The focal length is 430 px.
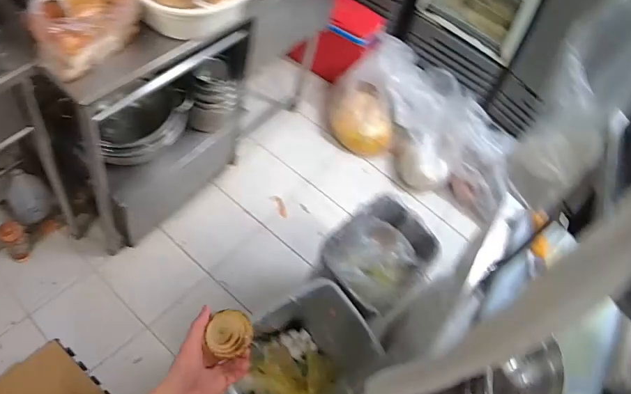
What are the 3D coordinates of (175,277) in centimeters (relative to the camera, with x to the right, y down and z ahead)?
(-48.2, 29.3, 146.1)

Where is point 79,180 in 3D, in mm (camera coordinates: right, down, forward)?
(-773, -44, 1274)

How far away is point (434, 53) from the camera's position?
79.87 inches

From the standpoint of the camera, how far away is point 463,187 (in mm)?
1958

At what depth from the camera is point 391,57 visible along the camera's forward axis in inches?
75.77

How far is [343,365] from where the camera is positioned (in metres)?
1.200

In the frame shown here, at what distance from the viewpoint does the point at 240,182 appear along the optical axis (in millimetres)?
1762

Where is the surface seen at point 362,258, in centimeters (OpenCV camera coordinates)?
(14.4, 17.6, 125.4)

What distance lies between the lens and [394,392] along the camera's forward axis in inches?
26.20

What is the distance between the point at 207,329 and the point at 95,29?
632 millimetres

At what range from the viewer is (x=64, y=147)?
1.219 m

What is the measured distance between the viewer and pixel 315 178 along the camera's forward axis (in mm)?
1953

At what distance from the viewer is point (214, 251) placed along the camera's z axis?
1576 mm

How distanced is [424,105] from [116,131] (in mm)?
1382
